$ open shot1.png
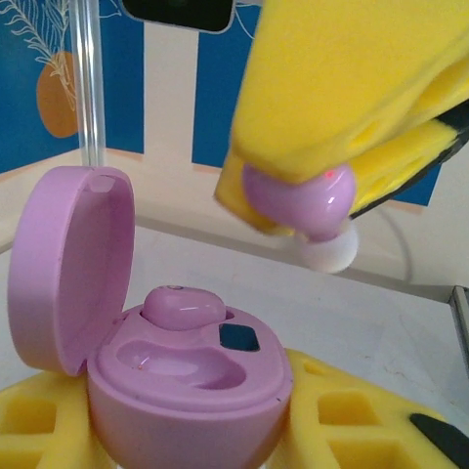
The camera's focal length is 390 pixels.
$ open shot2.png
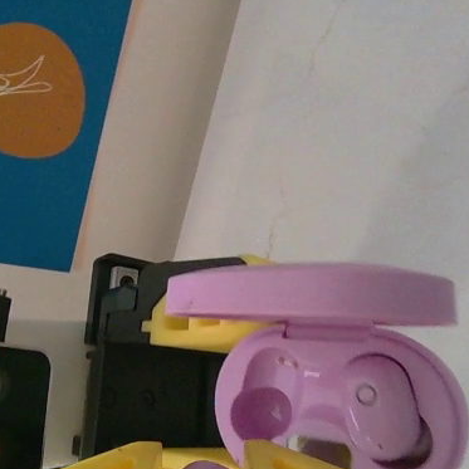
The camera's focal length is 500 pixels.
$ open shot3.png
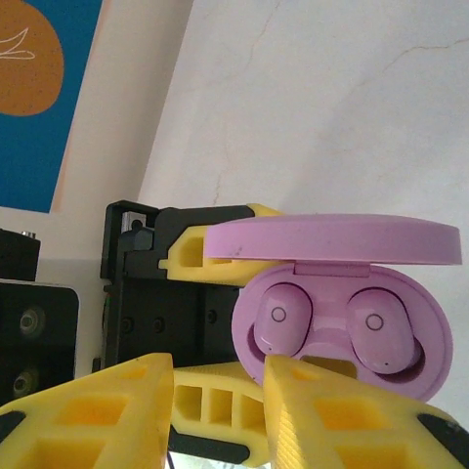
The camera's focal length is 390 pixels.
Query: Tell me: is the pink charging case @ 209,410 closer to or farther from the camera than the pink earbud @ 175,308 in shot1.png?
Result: closer
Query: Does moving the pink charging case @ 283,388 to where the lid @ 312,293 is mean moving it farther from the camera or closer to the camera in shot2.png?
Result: closer
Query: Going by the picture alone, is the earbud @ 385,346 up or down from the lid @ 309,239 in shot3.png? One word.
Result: down
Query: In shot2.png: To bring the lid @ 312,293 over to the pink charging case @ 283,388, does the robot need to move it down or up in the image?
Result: down
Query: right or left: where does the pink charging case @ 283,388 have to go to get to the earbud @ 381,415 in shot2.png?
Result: right
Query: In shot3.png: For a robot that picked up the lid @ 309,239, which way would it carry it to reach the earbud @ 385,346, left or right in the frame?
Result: right
